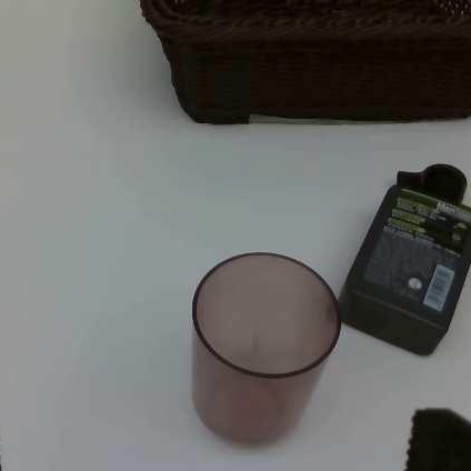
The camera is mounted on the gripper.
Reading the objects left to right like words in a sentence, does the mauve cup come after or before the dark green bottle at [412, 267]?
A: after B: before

B

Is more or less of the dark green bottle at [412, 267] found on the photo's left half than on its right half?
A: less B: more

A

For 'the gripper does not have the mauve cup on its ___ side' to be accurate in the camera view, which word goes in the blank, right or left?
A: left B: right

A

